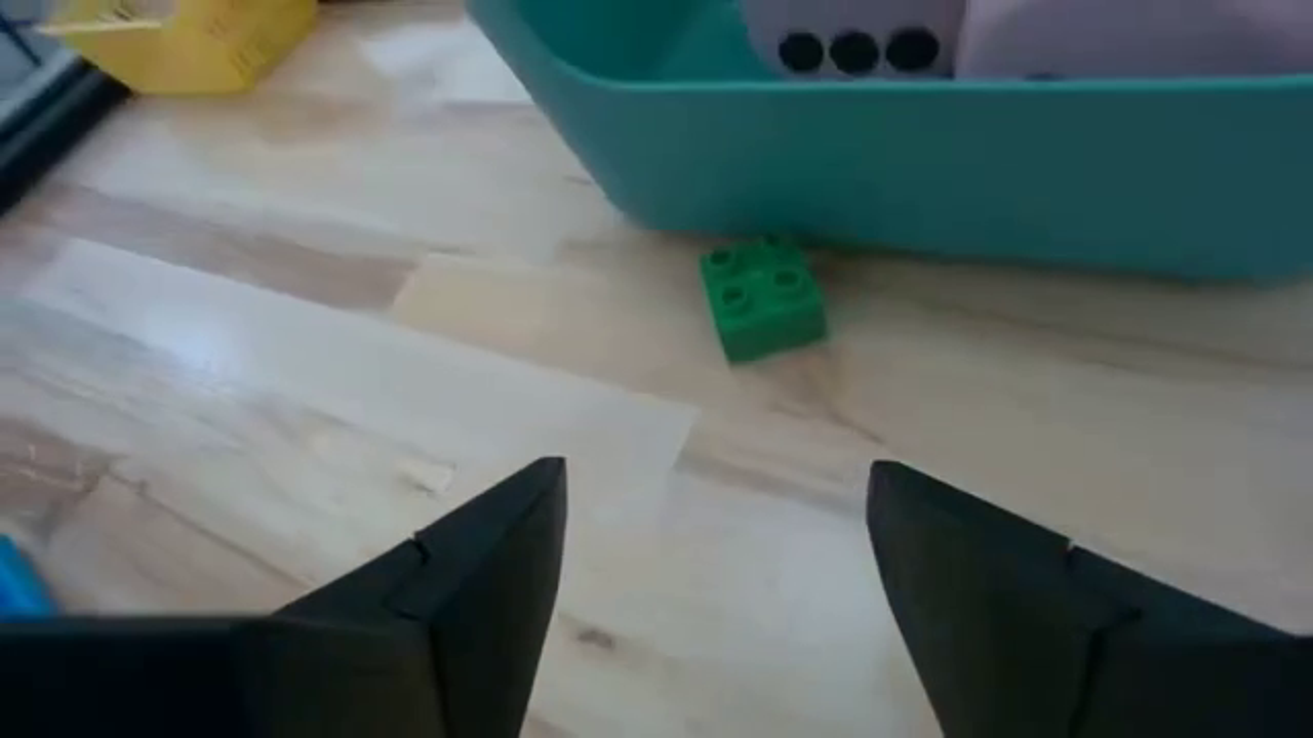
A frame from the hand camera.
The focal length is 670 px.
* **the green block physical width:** 0.031 m
